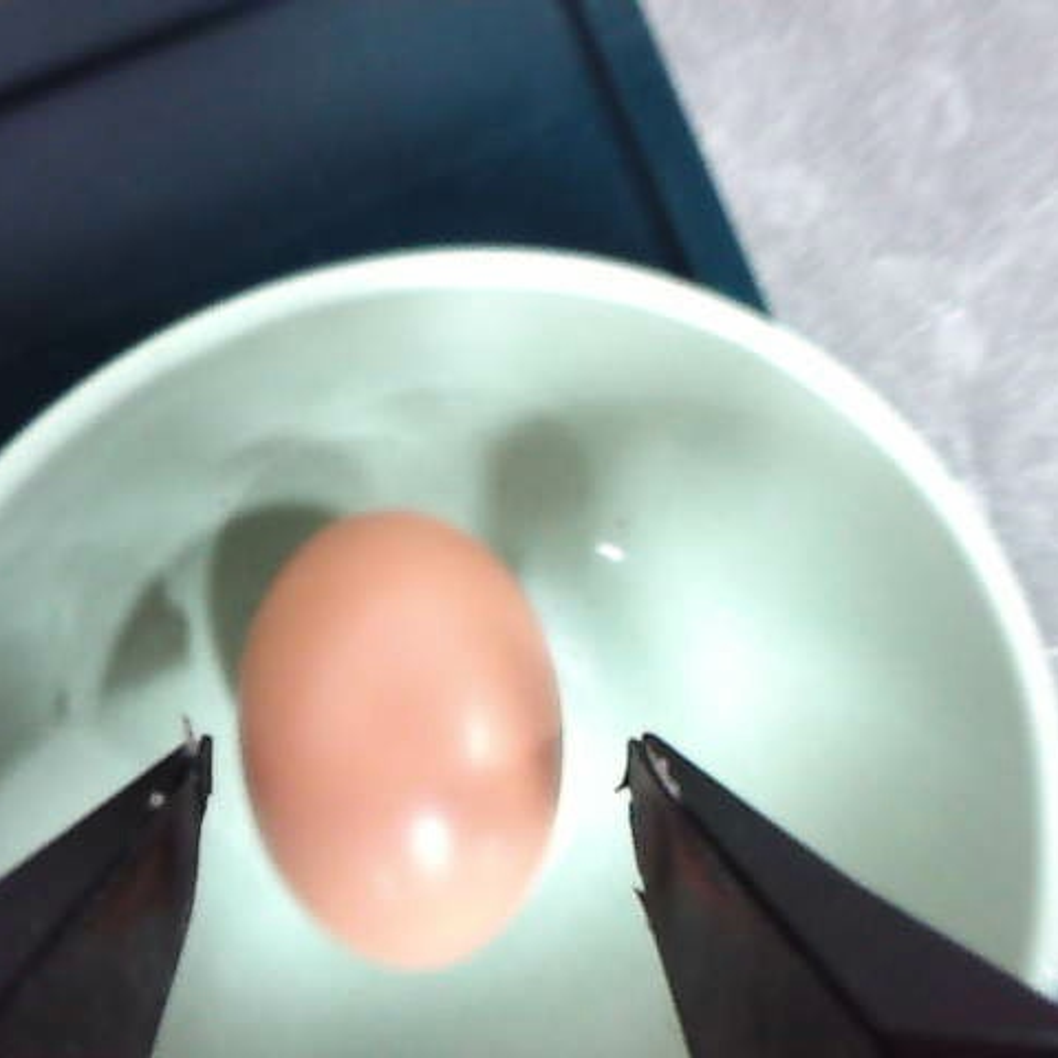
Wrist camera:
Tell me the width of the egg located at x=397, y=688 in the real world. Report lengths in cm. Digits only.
4.1
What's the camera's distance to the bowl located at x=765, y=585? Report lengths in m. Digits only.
0.137
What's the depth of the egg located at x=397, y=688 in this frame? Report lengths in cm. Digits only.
12.3
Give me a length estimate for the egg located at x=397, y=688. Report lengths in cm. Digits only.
5.8
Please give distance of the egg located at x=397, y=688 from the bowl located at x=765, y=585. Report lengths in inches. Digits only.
2.1
